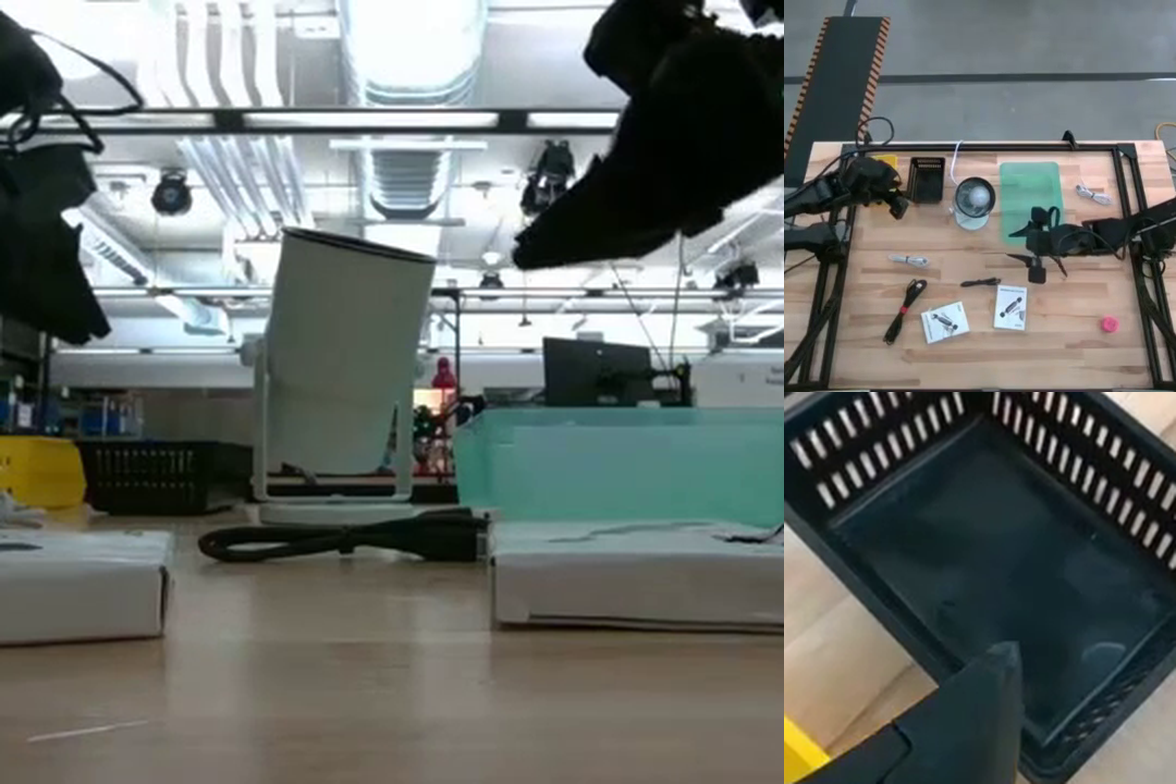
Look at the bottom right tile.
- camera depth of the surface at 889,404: 10.0 in
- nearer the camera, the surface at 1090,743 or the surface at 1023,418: The surface at 1090,743
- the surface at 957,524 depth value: 10.6 in
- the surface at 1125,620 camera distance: 9.7 in
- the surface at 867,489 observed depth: 10.8 in
